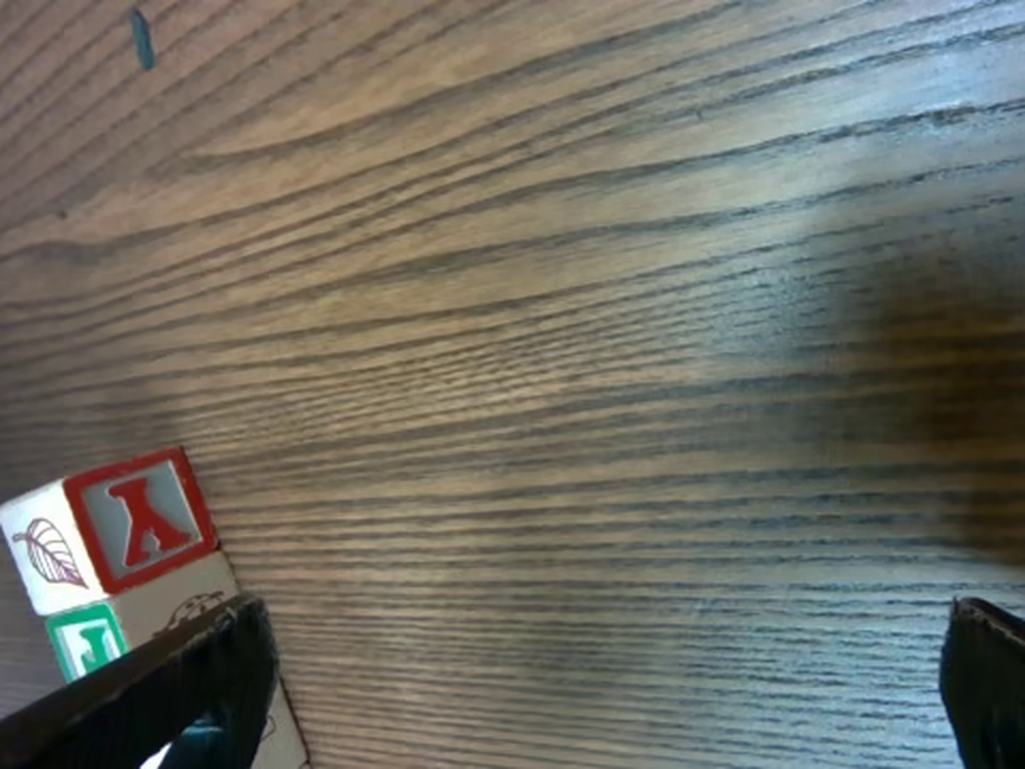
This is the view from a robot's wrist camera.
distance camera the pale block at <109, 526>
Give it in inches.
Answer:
6.3
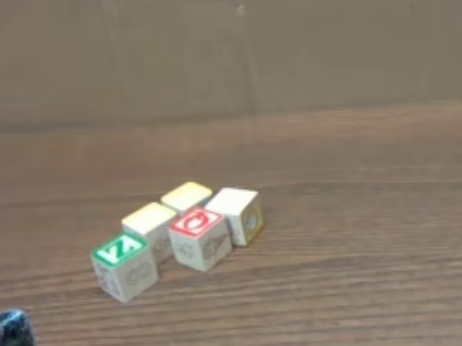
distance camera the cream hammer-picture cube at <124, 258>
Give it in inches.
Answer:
15.4
